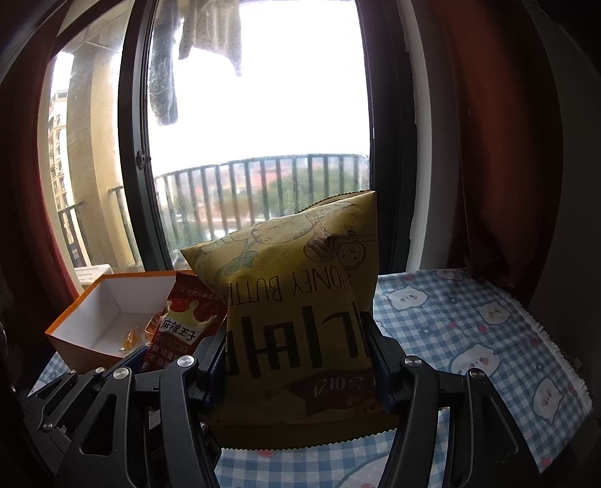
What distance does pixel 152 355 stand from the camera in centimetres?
12.8

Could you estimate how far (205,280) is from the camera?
4.56 inches

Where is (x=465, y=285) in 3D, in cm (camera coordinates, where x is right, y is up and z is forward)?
(43.4, -7.2, 49.0)

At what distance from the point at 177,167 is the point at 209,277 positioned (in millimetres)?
690

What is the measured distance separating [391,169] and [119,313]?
0.837 metres

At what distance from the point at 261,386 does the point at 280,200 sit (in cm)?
66.2

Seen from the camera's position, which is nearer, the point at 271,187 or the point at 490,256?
the point at 490,256

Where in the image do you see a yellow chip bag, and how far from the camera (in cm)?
(301, 300), 8.7 cm

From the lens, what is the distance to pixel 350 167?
2.142ft

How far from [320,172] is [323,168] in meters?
0.016

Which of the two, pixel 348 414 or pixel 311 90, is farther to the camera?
pixel 311 90

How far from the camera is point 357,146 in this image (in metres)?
0.624

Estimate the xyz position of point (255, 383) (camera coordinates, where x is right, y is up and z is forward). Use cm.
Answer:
(-1.6, -4.6, 7.5)

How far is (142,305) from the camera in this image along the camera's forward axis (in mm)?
443

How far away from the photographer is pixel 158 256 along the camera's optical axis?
2.270 ft

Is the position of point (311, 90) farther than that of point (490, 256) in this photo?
Yes

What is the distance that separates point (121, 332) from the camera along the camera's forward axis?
38.8 cm

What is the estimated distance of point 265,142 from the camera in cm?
61.3

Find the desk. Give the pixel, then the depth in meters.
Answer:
(470, 323), 0.372 meters
